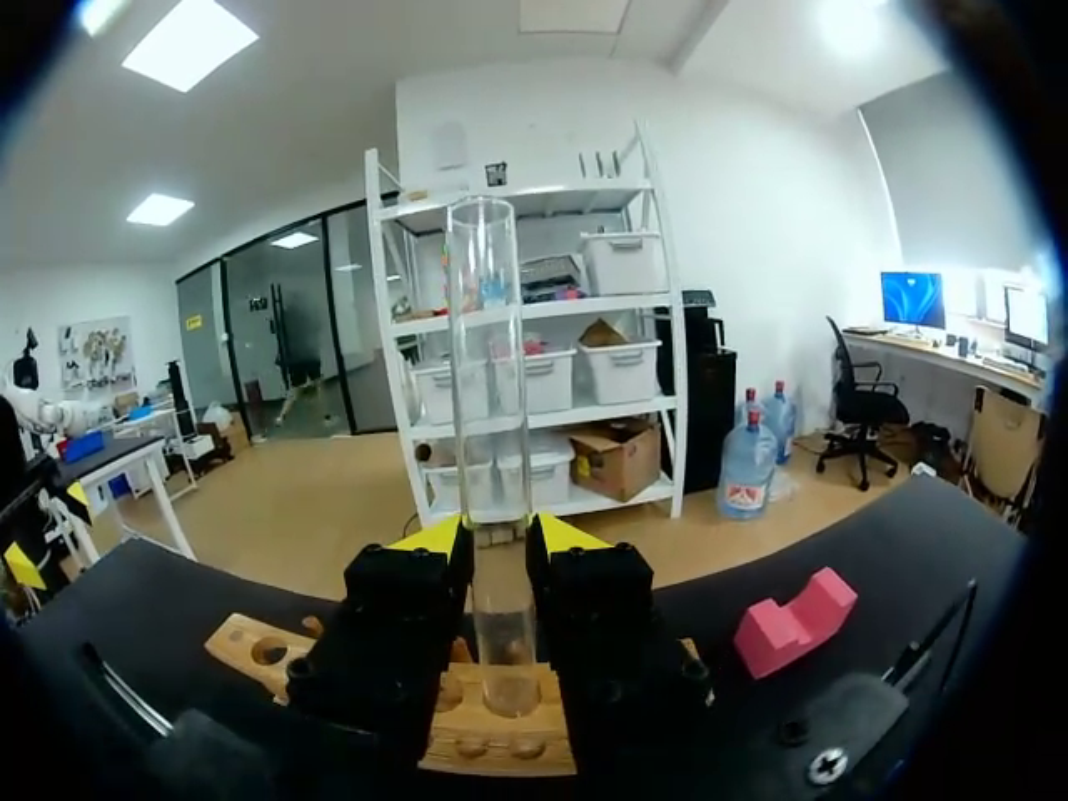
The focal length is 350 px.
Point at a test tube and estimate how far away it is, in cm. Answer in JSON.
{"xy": [479, 234], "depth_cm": 10.3}
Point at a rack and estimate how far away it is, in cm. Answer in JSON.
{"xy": [428, 212], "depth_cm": 129.5}
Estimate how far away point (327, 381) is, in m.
3.224
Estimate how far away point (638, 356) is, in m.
1.256
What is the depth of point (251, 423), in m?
3.275
